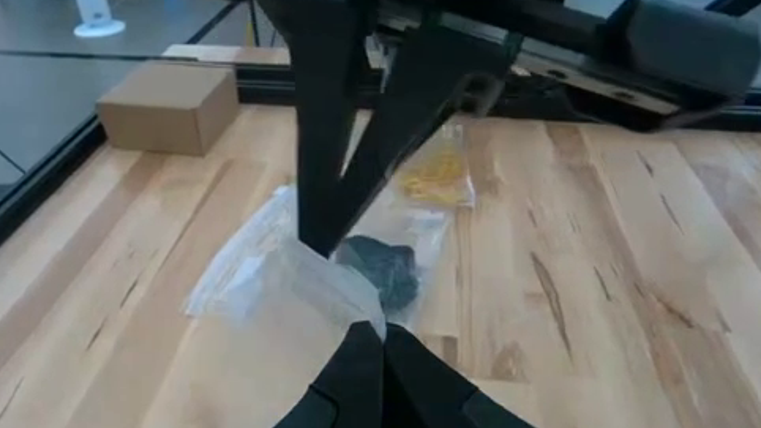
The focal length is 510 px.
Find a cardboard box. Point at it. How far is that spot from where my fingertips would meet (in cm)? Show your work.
Where the fingertips would meet: pixel (380, 351), depth ≈ 11.0 cm
Cardboard box: pixel (168, 103), depth ≈ 48.5 cm
Ahead = object depth - fingertip depth = 48.5 - 11.0 = 37.5 cm
Right of the fingertips ≈ -16.6 cm
Down from the fingertips ≈ -17.0 cm
Distance = √(ahead² + right² + down²) = √(37.5² + (-16.6)² + (-17.0)²) = 44.4 cm
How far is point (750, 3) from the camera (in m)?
0.460
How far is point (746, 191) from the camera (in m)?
0.449
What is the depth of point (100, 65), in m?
2.772
